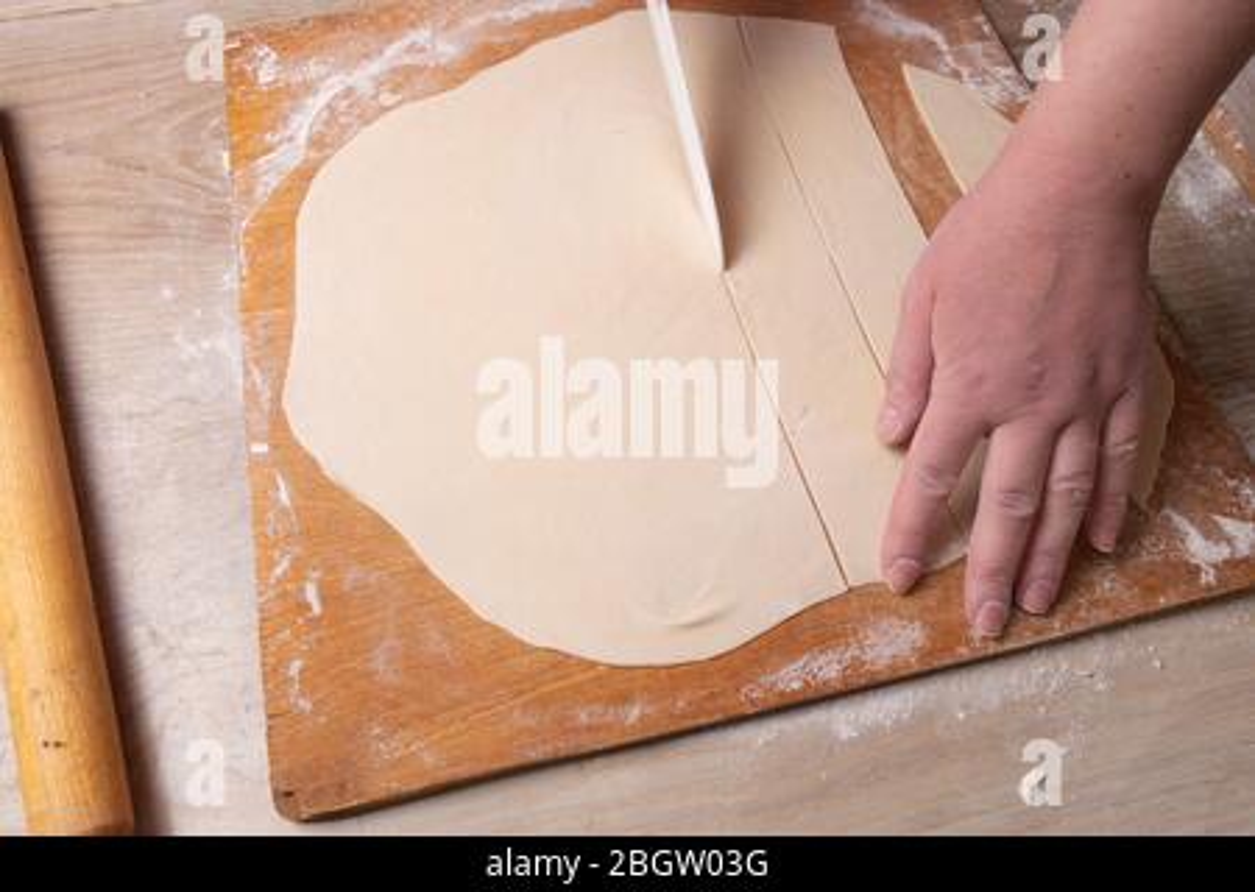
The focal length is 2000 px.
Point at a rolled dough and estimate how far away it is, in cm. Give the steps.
Location: (614, 294)
Endpoints: (587, 656), (637, 15)
Size in pixels = √((637 − 587)² + (656 − 15)²) = 643 px
Physical size ≈ 25.0 cm
Depth = focal length × physical size / size in pixels = 2000 × 25.0 / 643 = 77.8 cm
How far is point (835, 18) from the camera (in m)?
0.862
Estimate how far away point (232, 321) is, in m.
0.794
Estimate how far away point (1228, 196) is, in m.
0.840
